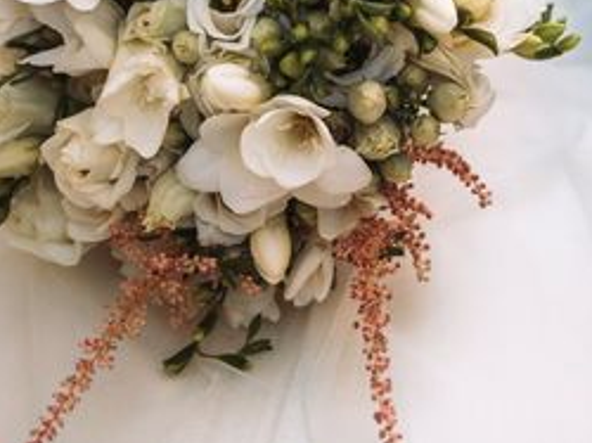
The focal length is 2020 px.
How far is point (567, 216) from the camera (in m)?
0.928
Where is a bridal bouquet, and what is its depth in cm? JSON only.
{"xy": [216, 29], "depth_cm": 73.3}
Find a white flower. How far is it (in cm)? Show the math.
Pixel: (273, 157)
Edge pixels: (181, 157), (368, 167)
Size in pixels = sqrt((368 - 181)^2 + (167 - 157)^2) = 187 px
Real size ≈ 6.8 cm
Distance from the camera = focal length * real size / size in pixels = 2020 * 6.8 / 187 = 73.5 cm
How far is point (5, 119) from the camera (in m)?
0.767
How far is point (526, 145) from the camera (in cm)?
93.5
